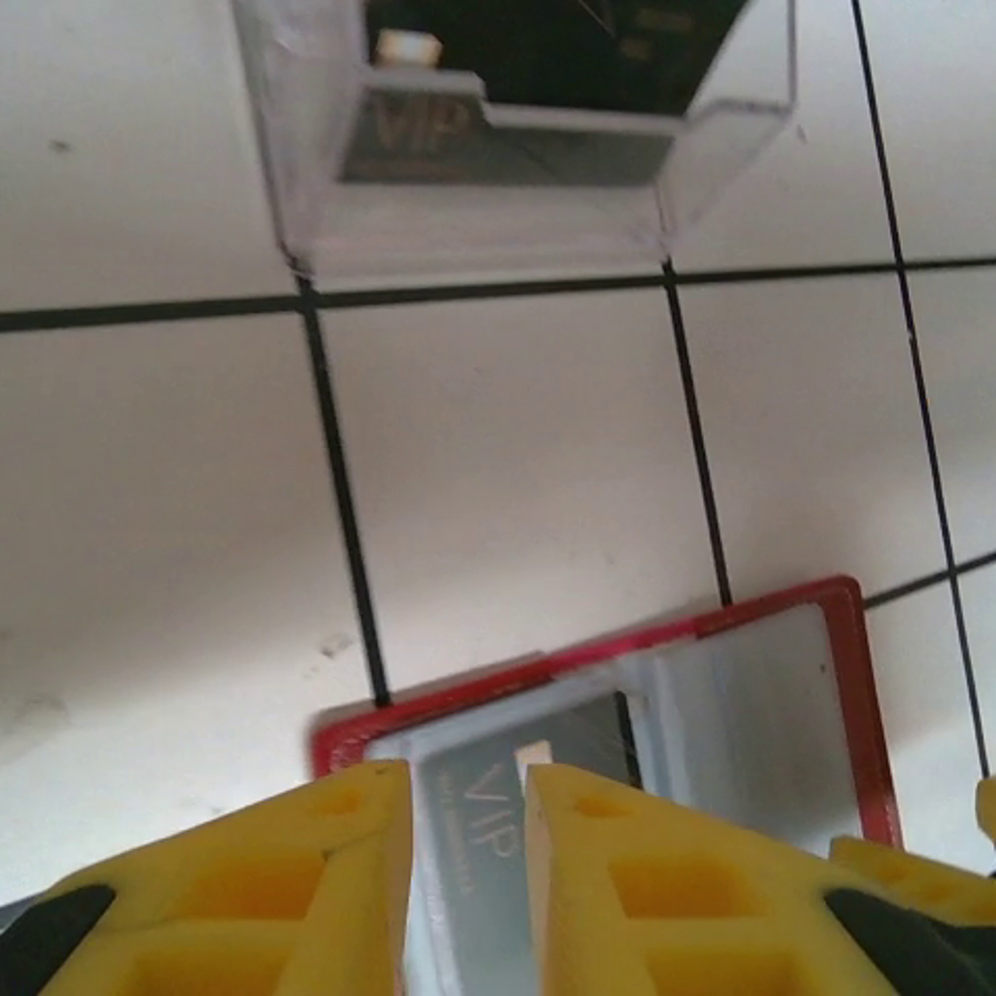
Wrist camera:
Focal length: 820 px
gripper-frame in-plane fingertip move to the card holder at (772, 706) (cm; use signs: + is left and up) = (-8.0, -6.9)
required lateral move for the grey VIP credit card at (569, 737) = right
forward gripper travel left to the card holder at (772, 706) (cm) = 9.8
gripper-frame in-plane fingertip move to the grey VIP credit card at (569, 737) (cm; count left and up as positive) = (-2.3, -5.5)
